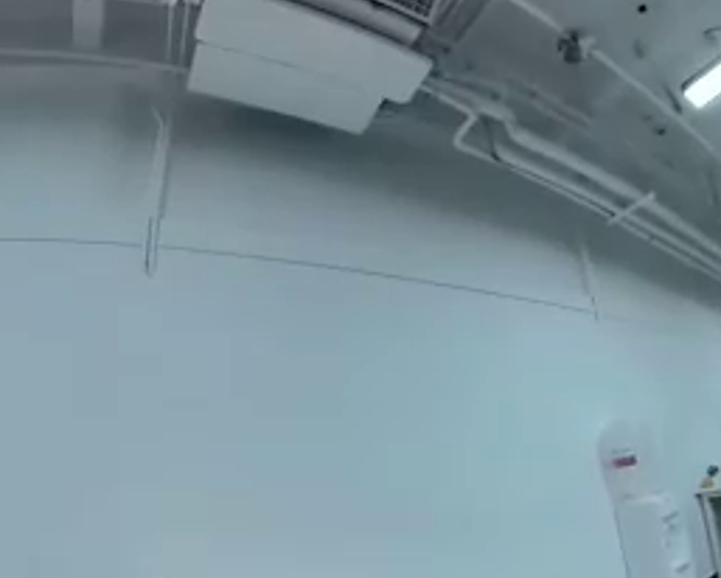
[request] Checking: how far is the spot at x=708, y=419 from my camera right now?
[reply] 2.709m
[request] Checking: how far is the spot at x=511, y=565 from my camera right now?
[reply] 1.529m
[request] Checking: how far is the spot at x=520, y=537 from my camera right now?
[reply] 1.615m
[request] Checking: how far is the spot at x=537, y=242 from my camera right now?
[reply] 2.747m
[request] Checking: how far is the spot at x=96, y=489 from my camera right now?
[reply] 1.235m
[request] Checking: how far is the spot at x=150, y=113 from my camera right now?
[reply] 2.028m
